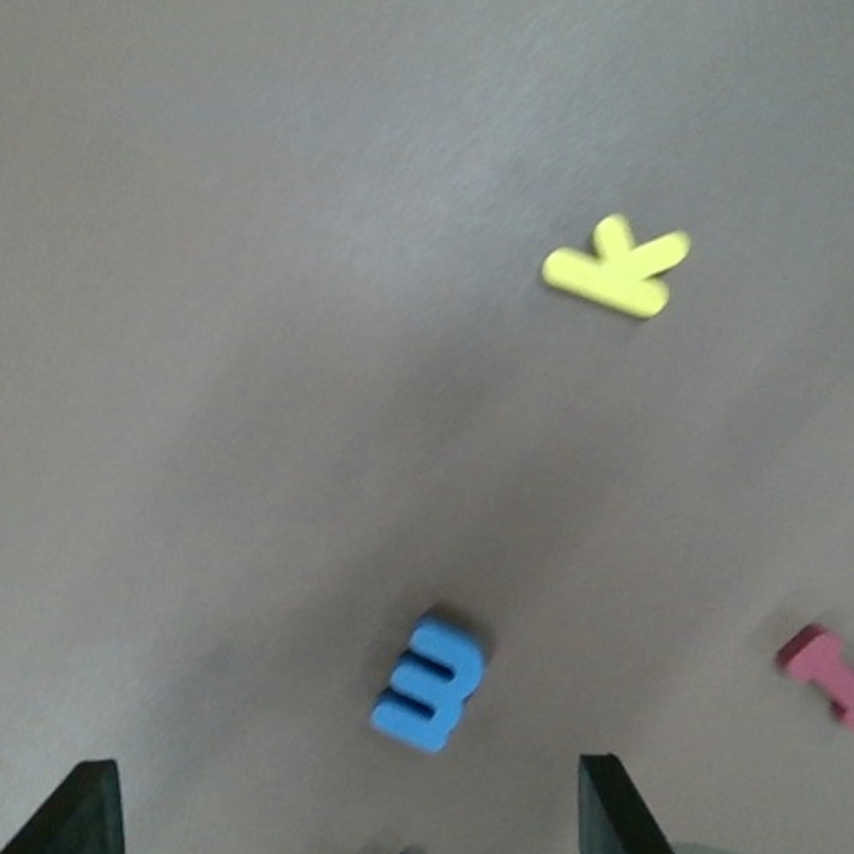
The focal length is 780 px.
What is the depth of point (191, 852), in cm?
25.2
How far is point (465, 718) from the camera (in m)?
0.237
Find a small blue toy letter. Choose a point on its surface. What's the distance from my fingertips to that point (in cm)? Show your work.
Where the fingertips would meet: pixel (350, 768), depth: about 16.4 cm
Small blue toy letter: pixel (435, 678), depth: about 22.8 cm
Ahead = object depth - fingertip depth = 22.8 - 16.4 = 6.4 cm
Right of the fingertips: about 2.0 cm
Down from the fingertips: about -0.3 cm
Total distance = sqrt(ahead^2 + right^2 + down^2) = sqrt(6.4^2 + 2.0^2 + (-0.3)^2) = 6.7 cm
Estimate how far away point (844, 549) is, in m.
0.220
